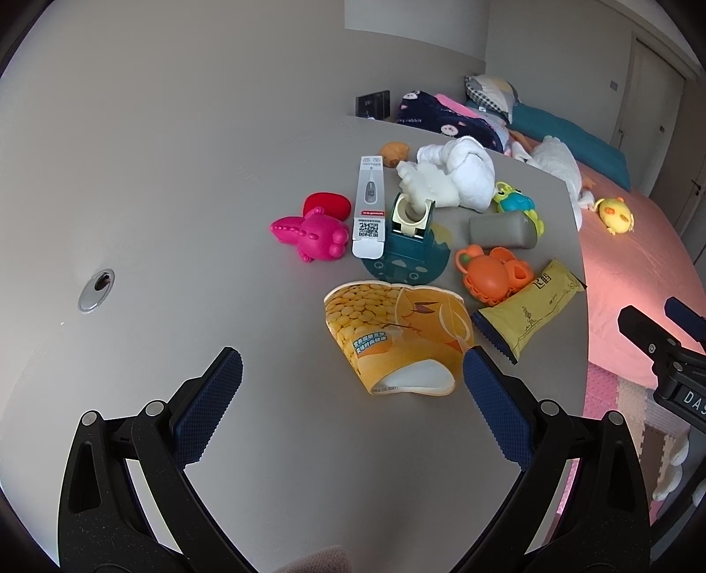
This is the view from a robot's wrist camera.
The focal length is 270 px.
How much is the distance from the spot at pixel x=532, y=244 to the grey desk at x=153, y=197? Answer in mm.
448

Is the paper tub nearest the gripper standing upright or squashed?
It is squashed flat and lying on the table.

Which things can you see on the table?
There is a pink toy, a red object, a white box, a tape dispenser, a yellow paper tub, an orange toy, a grey cylinder, a yellow packet, a colourful toy, a brown round object and a white cloth-like item.

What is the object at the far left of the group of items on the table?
A bright pink toy animal

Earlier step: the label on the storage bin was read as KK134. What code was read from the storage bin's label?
KK134

Please report the distance between the lens and the white thermometer box at x=370, y=206. Answer in mm.
234

Please verify whether the lens is less than 500 millimeters from the grey desk at x=153, y=197. (Y/N)
Y.

Give the depth of the flattened yellow corn-print paper cup at x=397, y=339 relative to the camera. Answer in mm.
138

